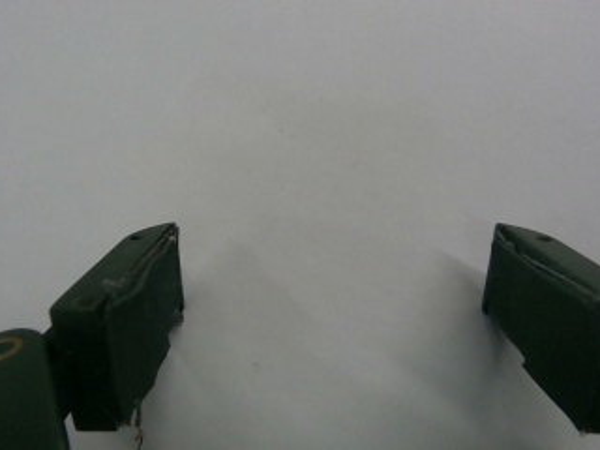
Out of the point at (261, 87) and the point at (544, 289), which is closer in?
the point at (544, 289)
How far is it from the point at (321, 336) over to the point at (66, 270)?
73 mm
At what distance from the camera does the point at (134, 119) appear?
139 mm
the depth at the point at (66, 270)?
113 mm
